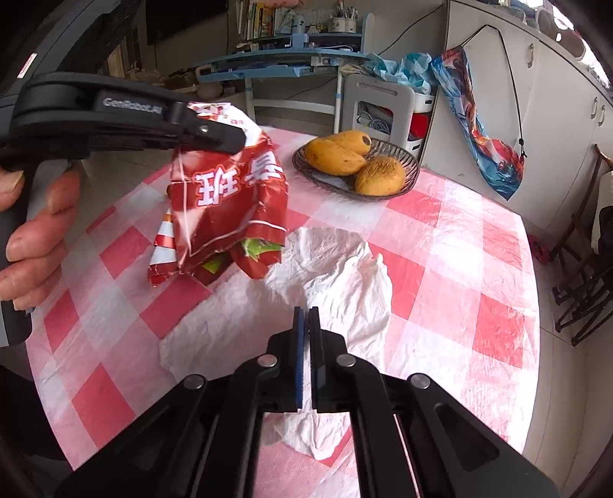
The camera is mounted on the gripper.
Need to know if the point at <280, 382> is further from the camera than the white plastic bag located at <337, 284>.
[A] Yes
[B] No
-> [B] No
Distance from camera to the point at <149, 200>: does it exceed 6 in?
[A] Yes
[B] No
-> [A] Yes
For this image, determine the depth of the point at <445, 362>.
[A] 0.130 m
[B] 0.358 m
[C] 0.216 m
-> [A] 0.130 m
